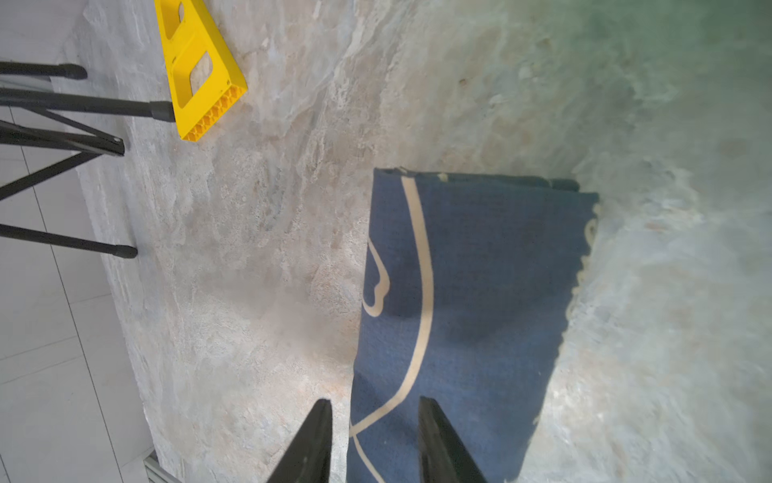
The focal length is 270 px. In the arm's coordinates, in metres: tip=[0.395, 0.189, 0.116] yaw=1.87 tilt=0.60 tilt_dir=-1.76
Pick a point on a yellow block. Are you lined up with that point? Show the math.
Yellow block: pixel (191, 37)
Where the gripper would land if lowered straight down: (458, 304)
Offset right in the image ≈ -0.249 m
Offset up in the image ≈ 0.198 m
Image right, in the arm's axes = (cos(yaw), sin(yaw)) = (cos(1.87), sin(1.87)) = (-0.295, 0.956)
Image up, in the arm's axes = (-sin(yaw), cos(yaw)) = (-0.956, -0.295)
Move = offset right × image right + offset up × image up = -0.249 × (-0.295, 0.956) + 0.198 × (-0.956, -0.295) = (-0.116, -0.296) m
New position = tip + move = (0.395, 0.189) + (-0.116, -0.296) = (0.279, -0.107) m
Distance to move = √((-0.116)² + (-0.296)²) = 0.318 m
Lined up (within 0.02 m)? 0.318 ≥ 0.02, so no
